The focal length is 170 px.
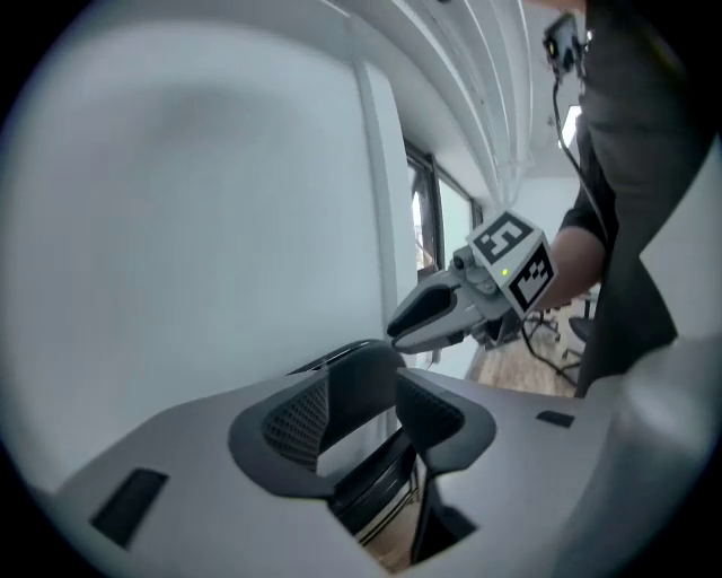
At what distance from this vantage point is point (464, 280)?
178mm

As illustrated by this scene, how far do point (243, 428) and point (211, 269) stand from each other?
17.5 cm

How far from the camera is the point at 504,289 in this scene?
0.380 ft

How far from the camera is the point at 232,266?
0.17m

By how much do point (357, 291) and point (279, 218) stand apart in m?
0.18

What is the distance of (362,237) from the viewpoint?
317 millimetres

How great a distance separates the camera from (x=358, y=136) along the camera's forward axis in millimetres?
284

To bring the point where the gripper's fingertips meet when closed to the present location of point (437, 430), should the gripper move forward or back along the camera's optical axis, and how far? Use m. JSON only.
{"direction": "back", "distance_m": 0.041}

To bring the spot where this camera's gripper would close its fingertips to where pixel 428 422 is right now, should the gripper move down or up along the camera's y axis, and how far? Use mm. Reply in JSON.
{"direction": "down", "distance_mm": 20}

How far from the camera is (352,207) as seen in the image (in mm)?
293

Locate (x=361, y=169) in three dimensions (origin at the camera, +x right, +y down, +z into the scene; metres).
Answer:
(-0.001, -0.237, 0.299)

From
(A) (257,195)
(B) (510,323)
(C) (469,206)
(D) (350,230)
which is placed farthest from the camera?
(C) (469,206)

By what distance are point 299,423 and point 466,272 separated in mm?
200

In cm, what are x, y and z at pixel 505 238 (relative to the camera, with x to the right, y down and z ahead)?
(13.2, -4.6, 12.6)

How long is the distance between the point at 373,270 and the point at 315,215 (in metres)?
0.16

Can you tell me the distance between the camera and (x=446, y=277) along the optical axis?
0.659 ft

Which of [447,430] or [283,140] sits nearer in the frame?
[447,430]

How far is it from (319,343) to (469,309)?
0.22m

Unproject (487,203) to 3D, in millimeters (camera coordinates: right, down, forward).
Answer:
(2144, -1450, 2333)

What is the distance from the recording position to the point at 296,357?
23.5 cm

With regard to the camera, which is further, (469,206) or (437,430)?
(469,206)

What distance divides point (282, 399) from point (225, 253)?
0.17 metres

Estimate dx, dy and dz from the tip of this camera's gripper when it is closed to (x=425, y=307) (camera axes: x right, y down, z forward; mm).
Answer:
(73, -29, 97)

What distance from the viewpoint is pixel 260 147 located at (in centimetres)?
16.7

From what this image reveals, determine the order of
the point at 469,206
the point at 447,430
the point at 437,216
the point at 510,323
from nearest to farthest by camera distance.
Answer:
the point at 447,430 < the point at 510,323 < the point at 437,216 < the point at 469,206

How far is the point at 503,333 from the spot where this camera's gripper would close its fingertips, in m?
0.14

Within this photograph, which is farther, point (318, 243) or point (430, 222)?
point (430, 222)
